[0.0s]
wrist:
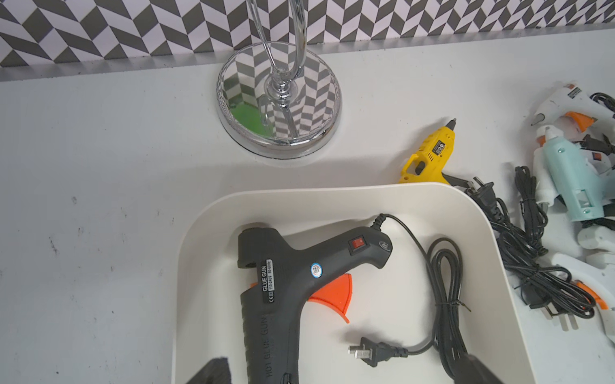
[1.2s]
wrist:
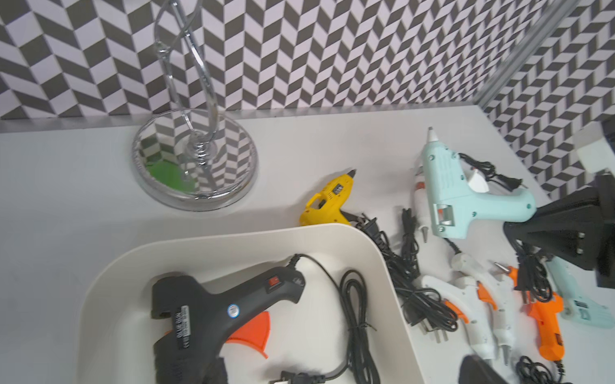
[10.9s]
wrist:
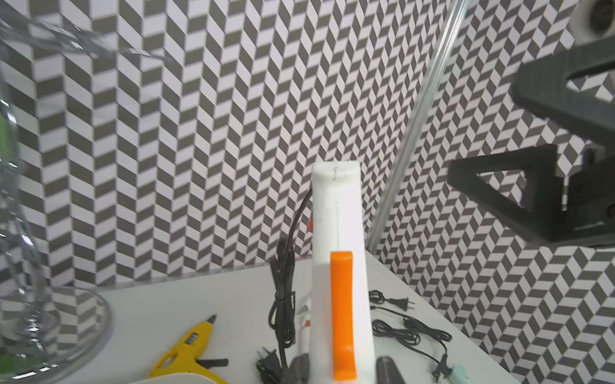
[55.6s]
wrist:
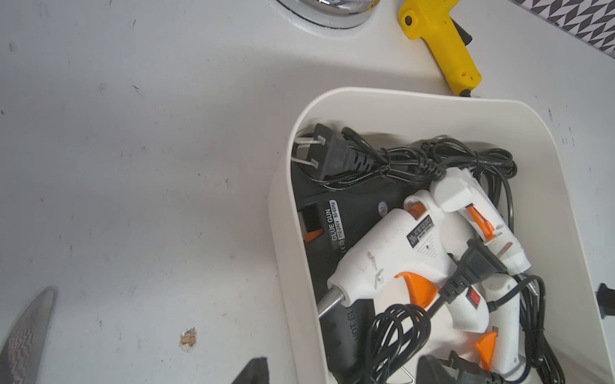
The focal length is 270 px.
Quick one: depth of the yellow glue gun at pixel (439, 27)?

Approximately 30.3 centimeters.

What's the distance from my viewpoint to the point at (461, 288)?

Approximately 19.6 centimeters.

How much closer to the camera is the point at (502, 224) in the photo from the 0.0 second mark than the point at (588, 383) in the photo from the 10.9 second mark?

15.0 centimeters.

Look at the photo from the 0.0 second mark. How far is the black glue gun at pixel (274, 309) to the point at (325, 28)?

Approximately 34.9 centimeters.

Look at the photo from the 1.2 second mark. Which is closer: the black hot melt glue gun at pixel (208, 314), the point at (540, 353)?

The black hot melt glue gun at pixel (208, 314).

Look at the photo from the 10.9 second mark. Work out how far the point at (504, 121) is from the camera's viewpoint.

Approximately 58.5 centimeters.

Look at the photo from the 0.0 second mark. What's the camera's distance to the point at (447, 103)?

Approximately 39.2 centimeters.

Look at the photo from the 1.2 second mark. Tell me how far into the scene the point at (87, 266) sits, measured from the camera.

Approximately 29.0 centimeters.

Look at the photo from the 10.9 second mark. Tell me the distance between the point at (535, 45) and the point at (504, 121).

Approximately 14.4 centimeters.

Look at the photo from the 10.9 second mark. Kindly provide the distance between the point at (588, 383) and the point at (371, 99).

Approximately 68.9 centimeters.

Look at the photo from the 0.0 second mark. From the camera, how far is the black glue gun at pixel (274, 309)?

Approximately 23.1 centimeters.

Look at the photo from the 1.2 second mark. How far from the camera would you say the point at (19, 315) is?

Approximately 25.7 centimeters.

